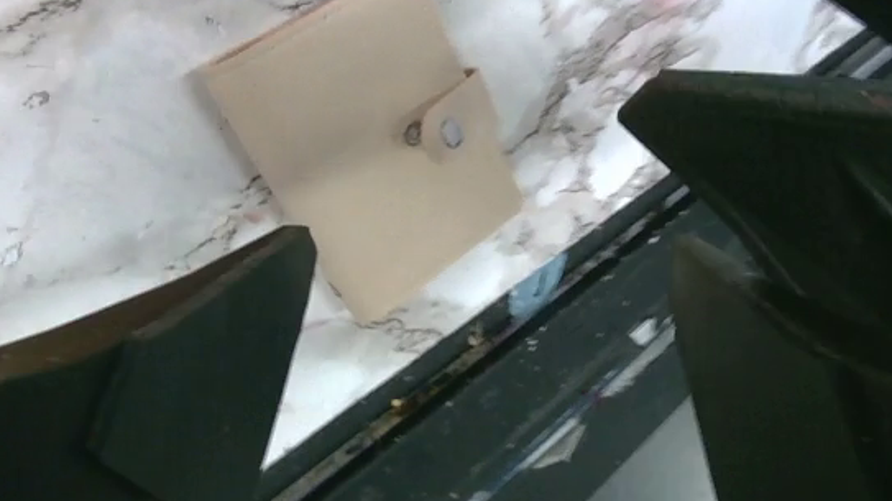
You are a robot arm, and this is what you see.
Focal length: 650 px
Prompt: Quick one: is the tan card holder under 40 millimetres wide? (Y/N)
Response: N

Prompt: Tell me how far into the scene the tan card holder sits, measured from the camera. Give it in mm. Reply in plain English.
Response: In camera coordinates, the tan card holder has a depth of 215 millimetres.

